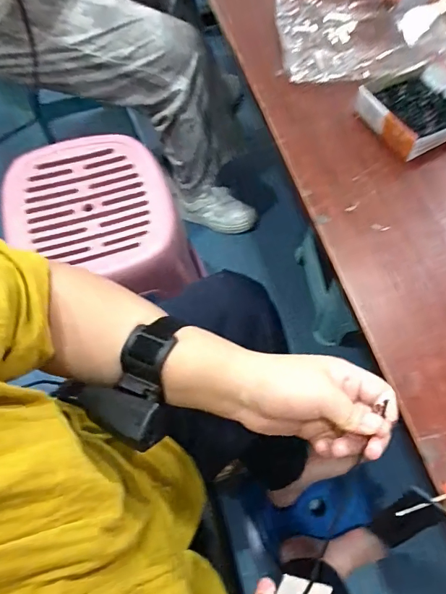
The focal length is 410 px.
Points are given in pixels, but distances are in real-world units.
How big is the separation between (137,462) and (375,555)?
53.7cm

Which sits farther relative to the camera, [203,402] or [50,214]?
[50,214]

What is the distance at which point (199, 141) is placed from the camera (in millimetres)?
1071

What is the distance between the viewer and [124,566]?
26.8 centimetres

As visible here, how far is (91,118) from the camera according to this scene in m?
1.334

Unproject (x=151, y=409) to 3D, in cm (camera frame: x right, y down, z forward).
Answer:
(-5.0, 8.4, 30.1)

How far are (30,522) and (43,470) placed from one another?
0.087ft

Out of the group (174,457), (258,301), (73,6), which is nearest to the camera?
(174,457)

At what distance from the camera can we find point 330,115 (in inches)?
19.35

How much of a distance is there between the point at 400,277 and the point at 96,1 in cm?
85.5

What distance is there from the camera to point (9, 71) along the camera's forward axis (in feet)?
3.215

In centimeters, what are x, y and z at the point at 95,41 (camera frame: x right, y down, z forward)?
(-24.4, -50.3, 91.2)

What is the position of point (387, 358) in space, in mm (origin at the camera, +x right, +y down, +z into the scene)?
(147, 55, 340)

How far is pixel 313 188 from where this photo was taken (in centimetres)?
44.2

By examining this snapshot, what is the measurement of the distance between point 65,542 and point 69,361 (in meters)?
0.142

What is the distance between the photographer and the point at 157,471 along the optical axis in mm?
441

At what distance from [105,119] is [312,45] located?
93.9 centimetres

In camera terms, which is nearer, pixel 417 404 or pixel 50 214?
pixel 417 404

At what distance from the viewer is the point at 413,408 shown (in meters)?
0.313

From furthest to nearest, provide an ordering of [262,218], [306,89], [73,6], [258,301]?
[262,218], [73,6], [258,301], [306,89]

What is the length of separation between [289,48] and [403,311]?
1.220 feet

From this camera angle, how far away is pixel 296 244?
1263 mm

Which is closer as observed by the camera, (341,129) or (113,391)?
(113,391)
